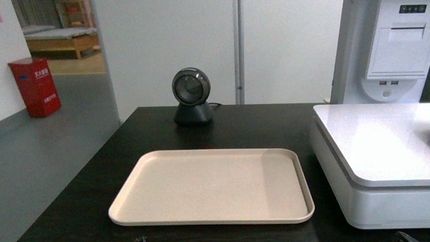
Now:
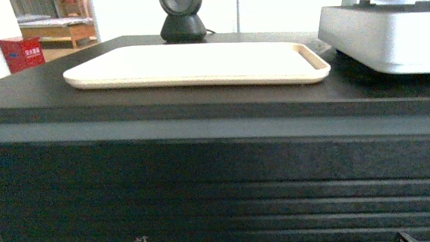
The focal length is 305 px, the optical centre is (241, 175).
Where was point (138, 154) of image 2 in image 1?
out of view
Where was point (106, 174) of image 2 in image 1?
out of view
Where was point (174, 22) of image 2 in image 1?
[186, 111]
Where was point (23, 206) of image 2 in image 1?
out of view
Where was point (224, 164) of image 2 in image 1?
out of view
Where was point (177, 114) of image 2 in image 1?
out of view
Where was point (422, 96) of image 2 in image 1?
out of view
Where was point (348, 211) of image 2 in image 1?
out of view
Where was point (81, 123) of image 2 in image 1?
out of view
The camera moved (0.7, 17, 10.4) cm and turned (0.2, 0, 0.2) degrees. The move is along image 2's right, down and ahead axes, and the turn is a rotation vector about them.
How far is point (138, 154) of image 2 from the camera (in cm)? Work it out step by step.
Same point in image 1: out of view, so can't triangulate
Depth by eye ≈ 30.7 cm
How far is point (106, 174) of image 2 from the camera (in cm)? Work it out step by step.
Same point in image 1: out of view, so can't triangulate
Depth by eye ≈ 32.1 cm
